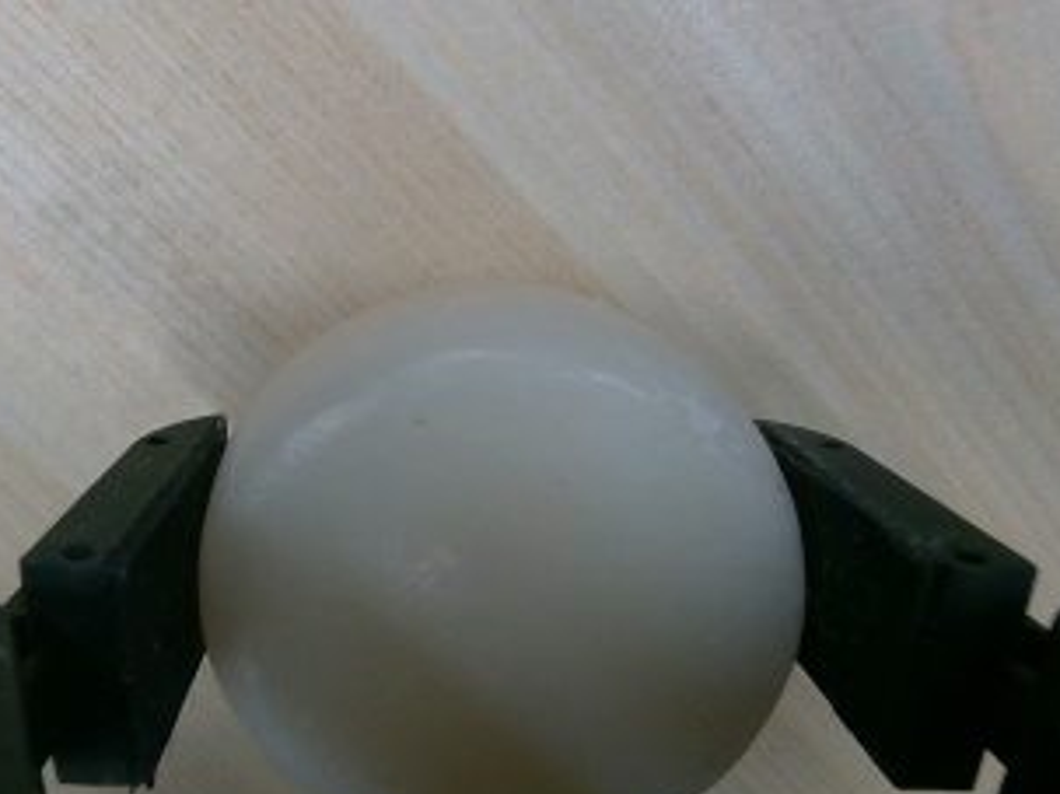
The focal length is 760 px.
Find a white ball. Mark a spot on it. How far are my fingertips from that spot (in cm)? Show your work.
Where the fingertips would meet: at (478, 463), depth ~ 11.2 cm
White ball: at (498, 599), depth ~ 7.5 cm
Ahead = object depth - fingertip depth = 7.5 - 11.2 = -3.7 cm
Right of the fingertips ~ -0.1 cm
Down from the fingertips ~ 1.1 cm
Total distance = sqrt(ahead**2 + right**2 + down**2) = sqrt((-3.7)**2 + (-0.1)**2 + 1.1**2) = 3.9 cm
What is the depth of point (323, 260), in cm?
11.2
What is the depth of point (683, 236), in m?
0.110
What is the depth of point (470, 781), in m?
0.079
